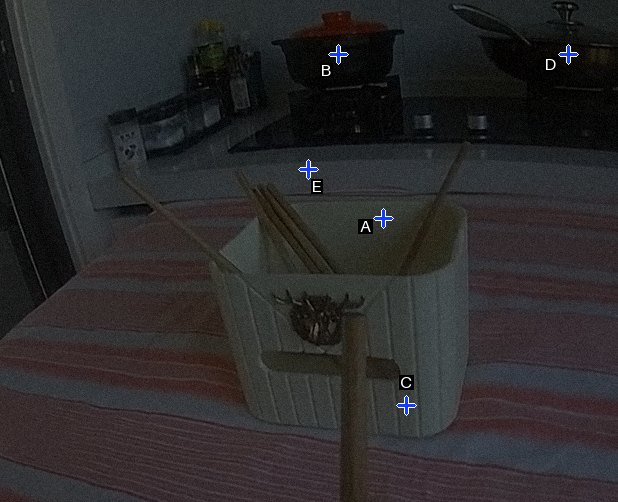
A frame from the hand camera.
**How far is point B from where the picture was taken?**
99.9 centimetres

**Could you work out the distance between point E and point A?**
41.9 centimetres

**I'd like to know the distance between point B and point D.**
40.2 centimetres

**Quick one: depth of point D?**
80.7 centimetres

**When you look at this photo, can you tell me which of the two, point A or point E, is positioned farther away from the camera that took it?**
point E

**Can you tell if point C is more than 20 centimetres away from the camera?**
yep

